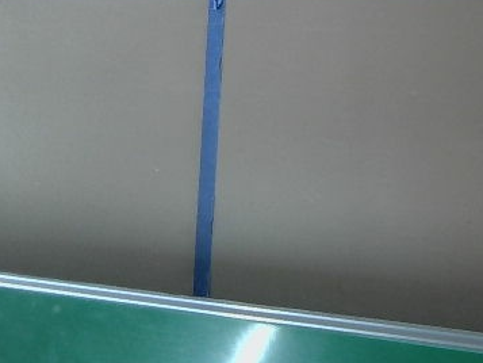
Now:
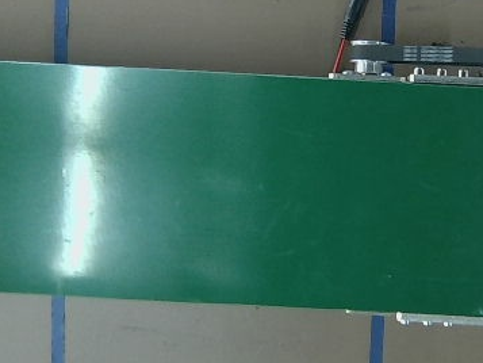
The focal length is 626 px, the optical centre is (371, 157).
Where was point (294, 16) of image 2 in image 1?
out of view
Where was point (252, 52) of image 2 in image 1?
[448, 267]
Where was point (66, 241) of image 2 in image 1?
out of view
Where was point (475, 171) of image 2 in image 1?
out of view
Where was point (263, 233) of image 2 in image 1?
out of view
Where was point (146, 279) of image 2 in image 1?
out of view
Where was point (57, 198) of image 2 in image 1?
out of view
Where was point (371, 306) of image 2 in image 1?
out of view
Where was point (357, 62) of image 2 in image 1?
out of view
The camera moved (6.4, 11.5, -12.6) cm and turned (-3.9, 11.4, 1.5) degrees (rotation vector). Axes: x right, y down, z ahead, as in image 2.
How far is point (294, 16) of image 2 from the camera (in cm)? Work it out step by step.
Match in image 1: out of view, so can't triangulate
Estimated depth ~ 46.6 cm
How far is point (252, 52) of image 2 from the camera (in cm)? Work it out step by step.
Match in image 1: (448, 267)
Lens distortion: small
Without the rotation = (448, 267) rotated by (3.9, -11.4, -1.5) degrees = (325, 223)
Shift in y = 223 - 52 = 171 px
Pixels from centre = 223 - 157 = 66 px
Depth = (focal length * move down - pixels from centre * move ahead) / shift = (626 * 11.5 - 66 * (-12.6)) / 171 = (7199 - (-831.6)) / 171 = 8030.6 / 171 = 47.0 cm
